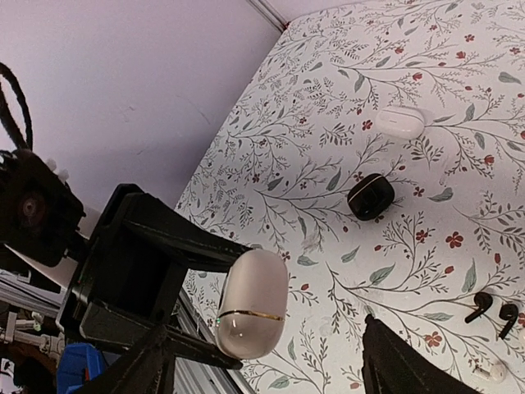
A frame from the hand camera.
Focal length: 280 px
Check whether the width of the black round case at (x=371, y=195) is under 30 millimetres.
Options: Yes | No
No
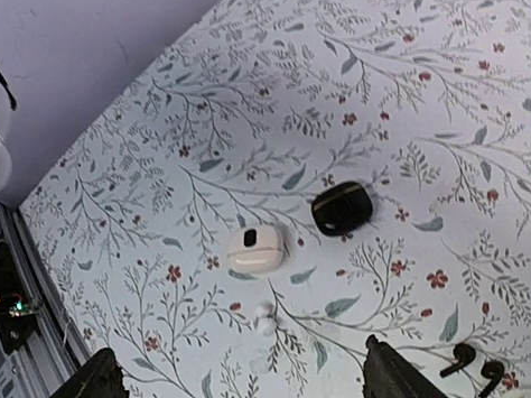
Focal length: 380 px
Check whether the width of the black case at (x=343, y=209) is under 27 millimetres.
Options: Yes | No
No
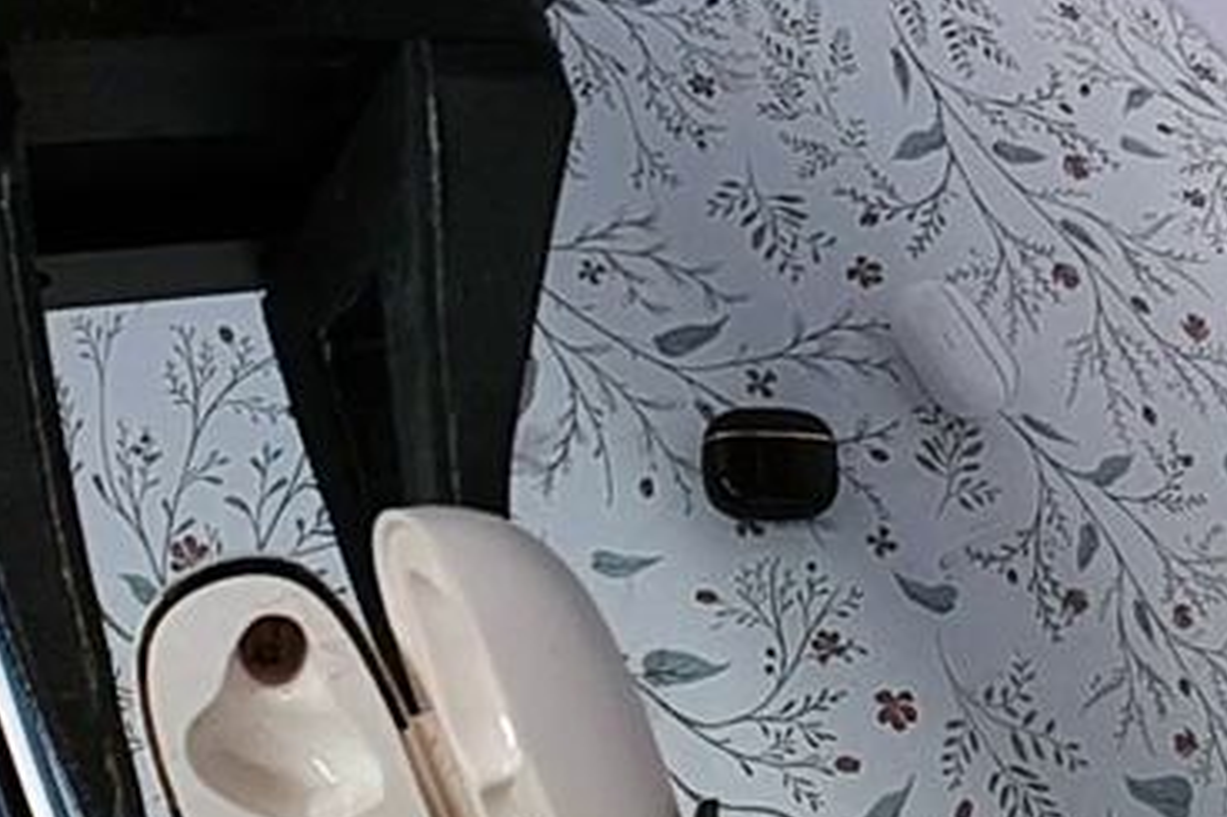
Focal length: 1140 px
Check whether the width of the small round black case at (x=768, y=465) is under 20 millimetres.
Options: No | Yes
No
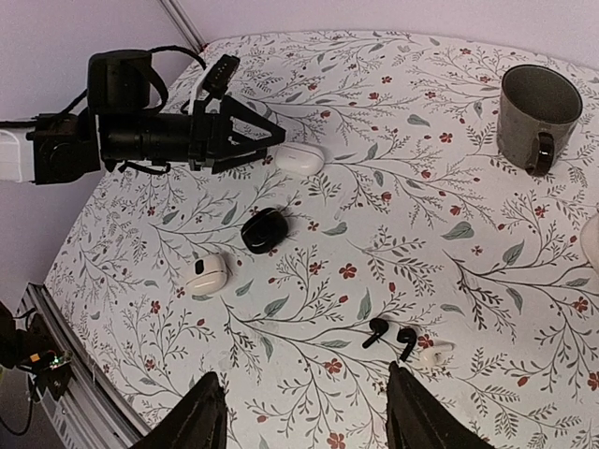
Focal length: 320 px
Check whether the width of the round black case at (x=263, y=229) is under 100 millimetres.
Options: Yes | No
Yes
